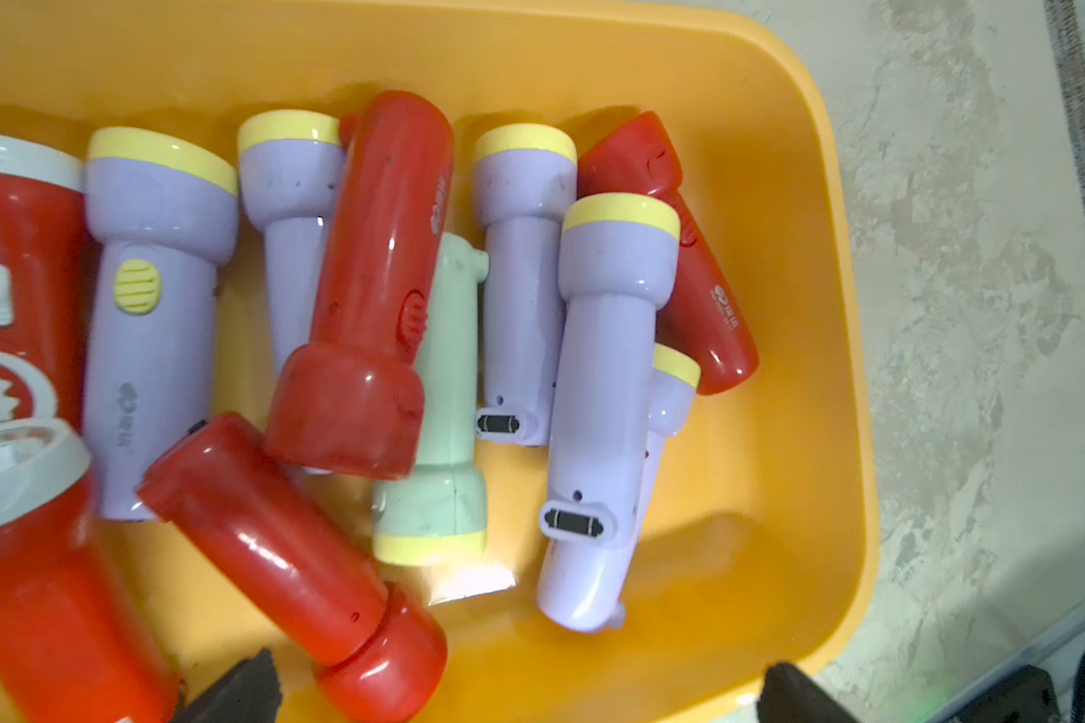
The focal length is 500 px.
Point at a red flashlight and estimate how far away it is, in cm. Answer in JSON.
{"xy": [348, 407], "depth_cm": 15.0}
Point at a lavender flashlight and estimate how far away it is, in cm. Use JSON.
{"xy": [622, 229], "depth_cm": 19.4}
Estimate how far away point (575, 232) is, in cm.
20.3
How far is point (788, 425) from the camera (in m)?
0.254
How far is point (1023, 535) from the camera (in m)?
0.340
